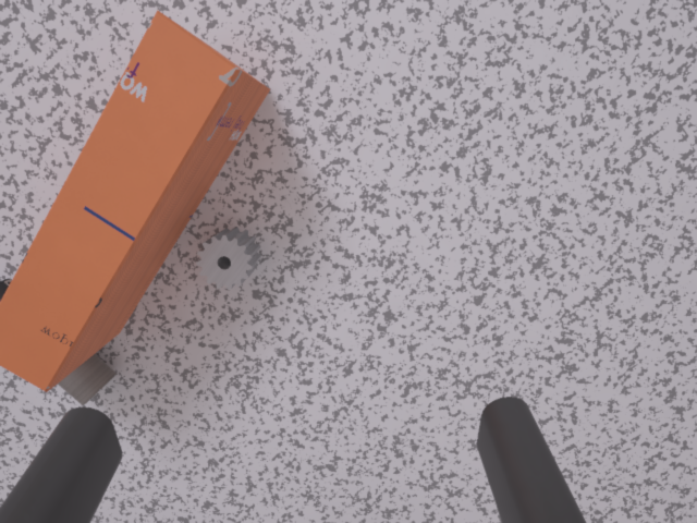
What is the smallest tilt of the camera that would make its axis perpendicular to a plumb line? 76°.
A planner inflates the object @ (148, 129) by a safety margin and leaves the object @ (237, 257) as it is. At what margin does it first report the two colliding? 1.4 cm.
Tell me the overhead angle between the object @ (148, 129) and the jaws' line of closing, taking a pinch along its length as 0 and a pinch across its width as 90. 54°.
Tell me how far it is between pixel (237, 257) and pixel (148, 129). 6.9 cm.
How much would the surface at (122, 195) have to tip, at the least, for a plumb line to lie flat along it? 90°.
